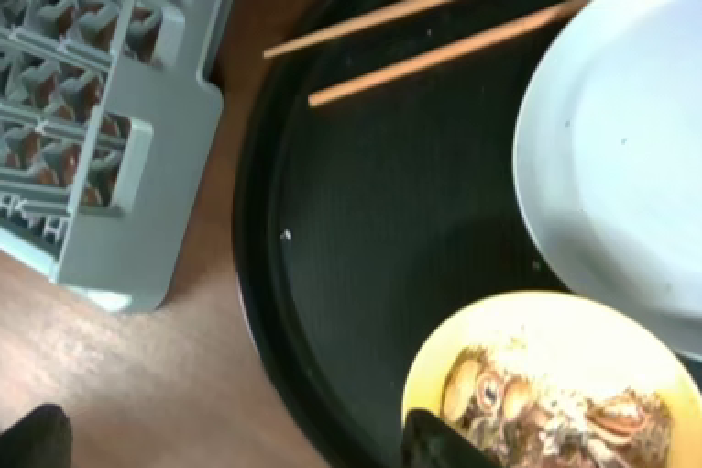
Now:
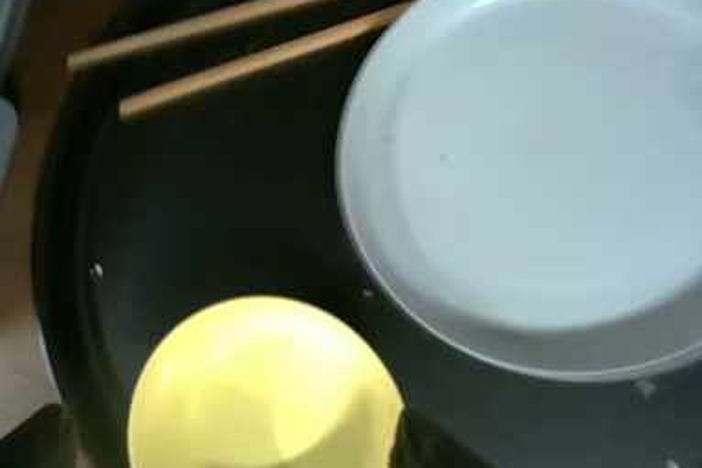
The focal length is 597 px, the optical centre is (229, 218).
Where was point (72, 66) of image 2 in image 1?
[268, 57]
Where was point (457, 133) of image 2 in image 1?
[642, 114]
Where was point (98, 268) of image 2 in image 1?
[287, 233]
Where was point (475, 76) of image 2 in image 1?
[667, 56]
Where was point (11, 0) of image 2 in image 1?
[220, 1]
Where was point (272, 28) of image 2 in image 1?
[453, 15]
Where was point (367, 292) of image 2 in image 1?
[535, 264]
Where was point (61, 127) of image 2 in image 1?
[258, 109]
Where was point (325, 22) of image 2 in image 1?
[507, 7]
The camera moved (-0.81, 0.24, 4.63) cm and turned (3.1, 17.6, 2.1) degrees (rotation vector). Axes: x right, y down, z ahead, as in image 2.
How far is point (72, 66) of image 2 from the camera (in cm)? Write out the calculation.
Match in image 1: (268, 57)
Lens distortion: small
Without the rotation = (268, 57) rotated by (-3.1, -17.6, -2.1) degrees = (77, 89)
Shift in y = 89 - 66 = 23 px
Pixels from centre = 89 - 218 = -129 px
Depth = (focal length * move down - pixels from centre * move ahead) / shift = (597 * 0.24 - (-129) * 4.63) / 23 = (143.28 - (-597.27)) / 23 = 740.55 / 23 = 32.2 cm
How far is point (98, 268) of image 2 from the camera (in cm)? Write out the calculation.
Match in image 1: (287, 233)
Lens distortion: small
Without the rotation = (287, 233) rotated by (-3.1, -17.6, -2.1) degrees = (103, 267)
Shift in x = 103 - 98 = 5 px, too small to triangulate
Estimated depth ~ 32.9 cm
